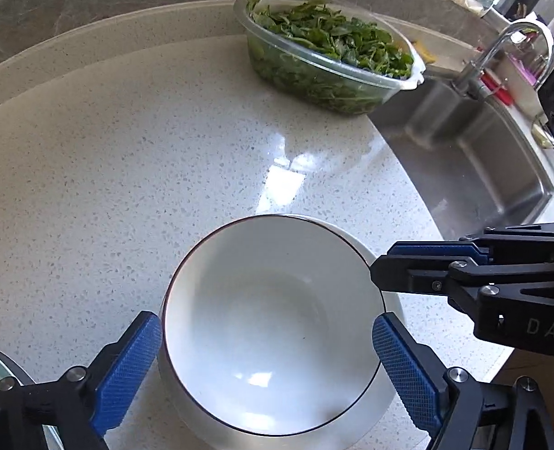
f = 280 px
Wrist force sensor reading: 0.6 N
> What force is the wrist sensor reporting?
The wrist sensor is reporting 0.6 N.
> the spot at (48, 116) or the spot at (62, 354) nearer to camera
The spot at (62, 354)
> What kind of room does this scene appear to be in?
It appears to be a kitchen.
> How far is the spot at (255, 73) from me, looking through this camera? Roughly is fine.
12 inches
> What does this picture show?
Black and blue gripper fingers are around an empty white bowl with a dark rim on a speckled counter, with a clear container of leafy greens and a metal sink behind it.
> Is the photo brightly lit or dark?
It is brightly lit, with shiny reflections visible.
